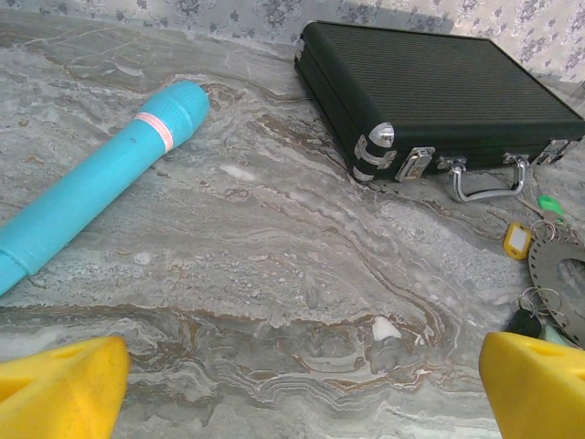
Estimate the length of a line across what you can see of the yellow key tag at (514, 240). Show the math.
Real size ≈ 2.4 cm
Endpoints: (506, 237), (528, 245)
Size in pixels = √((528 - 506)² + (245 - 237)²) = 23 px
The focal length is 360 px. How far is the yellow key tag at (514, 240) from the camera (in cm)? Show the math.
Depth = focal length × real size / size in pixels = 360 × 2.4 / 23 = 37.6 cm
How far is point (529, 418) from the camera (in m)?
0.075
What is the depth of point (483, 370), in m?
0.093
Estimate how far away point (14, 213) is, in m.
0.249
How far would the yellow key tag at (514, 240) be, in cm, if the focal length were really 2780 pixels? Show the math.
Depth = focal length × real size / size in pixels = 2780 × 2.4 / 23 = 290.1 cm
